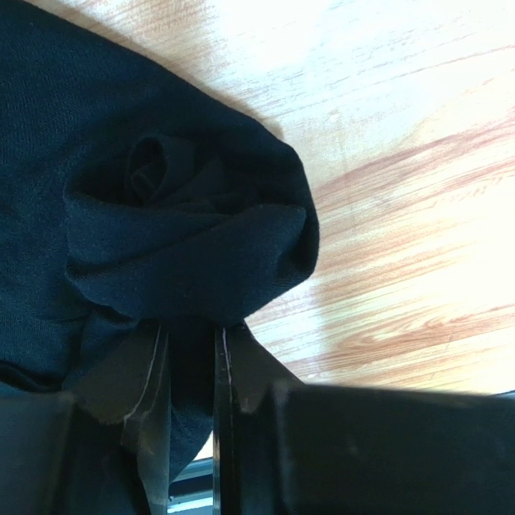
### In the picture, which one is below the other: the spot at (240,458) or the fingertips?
The spot at (240,458).

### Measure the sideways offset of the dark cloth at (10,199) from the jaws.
0.05 m left.

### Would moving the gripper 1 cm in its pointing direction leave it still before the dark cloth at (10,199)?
Yep.

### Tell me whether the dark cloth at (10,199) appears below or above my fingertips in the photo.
Above.

